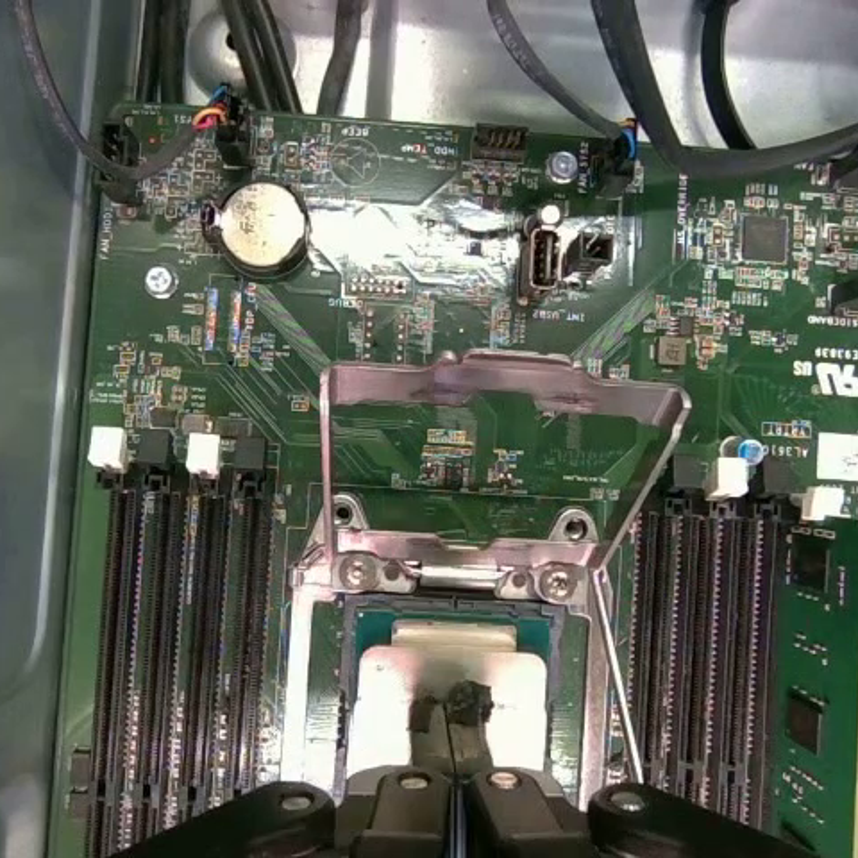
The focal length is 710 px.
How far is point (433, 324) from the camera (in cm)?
17.2
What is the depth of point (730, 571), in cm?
16.8
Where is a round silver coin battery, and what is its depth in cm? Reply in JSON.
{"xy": [265, 226], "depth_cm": 16.5}
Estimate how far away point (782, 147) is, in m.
0.168
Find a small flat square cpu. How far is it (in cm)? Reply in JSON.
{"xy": [390, 699], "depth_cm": 16.0}
